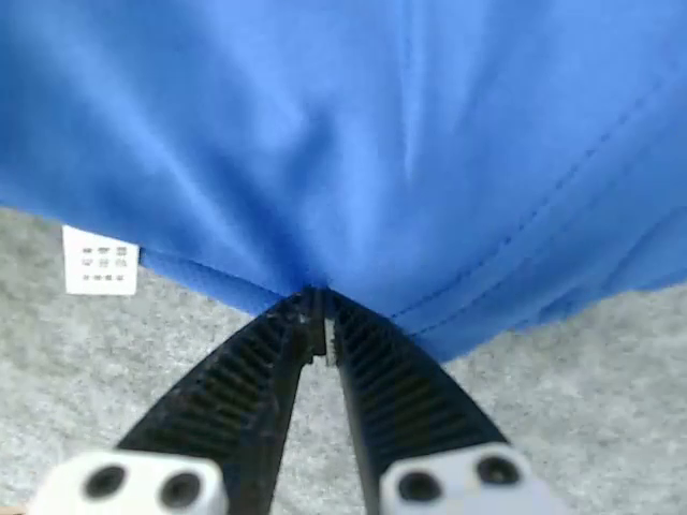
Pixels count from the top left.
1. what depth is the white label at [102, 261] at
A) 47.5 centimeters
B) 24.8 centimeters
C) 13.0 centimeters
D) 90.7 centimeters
C
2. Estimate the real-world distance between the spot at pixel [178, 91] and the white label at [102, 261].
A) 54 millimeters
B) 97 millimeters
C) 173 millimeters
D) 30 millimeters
A
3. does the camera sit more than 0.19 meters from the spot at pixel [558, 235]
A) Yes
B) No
B
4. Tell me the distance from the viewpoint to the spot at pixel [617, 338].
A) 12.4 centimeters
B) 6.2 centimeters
A
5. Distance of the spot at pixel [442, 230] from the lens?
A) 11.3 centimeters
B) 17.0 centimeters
A
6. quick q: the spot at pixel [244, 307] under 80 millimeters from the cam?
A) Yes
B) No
B
